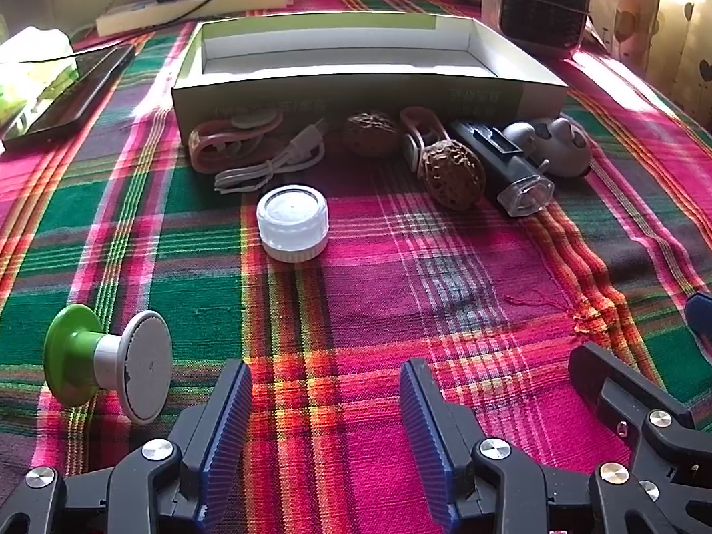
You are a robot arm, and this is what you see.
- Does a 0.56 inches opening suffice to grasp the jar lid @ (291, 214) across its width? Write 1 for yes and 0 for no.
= 0
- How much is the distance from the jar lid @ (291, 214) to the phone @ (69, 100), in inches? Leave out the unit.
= 9.8
